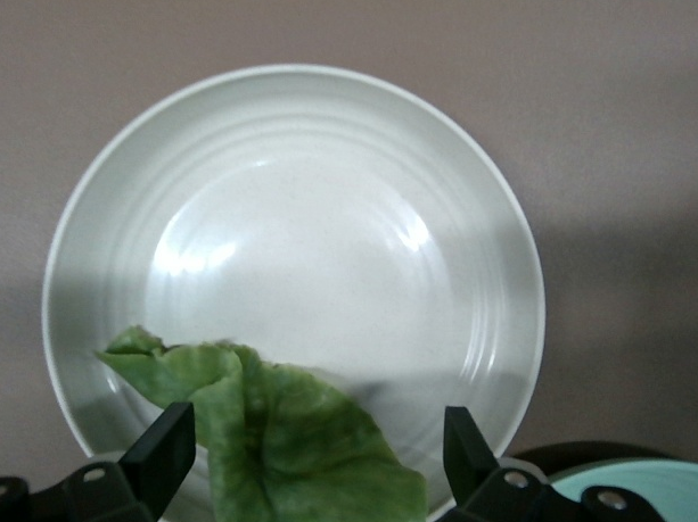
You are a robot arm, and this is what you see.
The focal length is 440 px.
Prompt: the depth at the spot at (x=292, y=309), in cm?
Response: Approx. 19.5 cm.

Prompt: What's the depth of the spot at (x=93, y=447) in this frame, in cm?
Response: Approx. 17.5 cm.

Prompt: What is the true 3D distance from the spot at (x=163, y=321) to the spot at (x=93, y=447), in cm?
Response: Approx. 5.6 cm.

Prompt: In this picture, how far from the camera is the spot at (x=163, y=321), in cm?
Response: Approx. 19.3 cm.

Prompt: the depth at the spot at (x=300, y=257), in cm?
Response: Approx. 19.4 cm.

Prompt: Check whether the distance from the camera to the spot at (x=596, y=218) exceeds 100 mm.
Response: Yes.

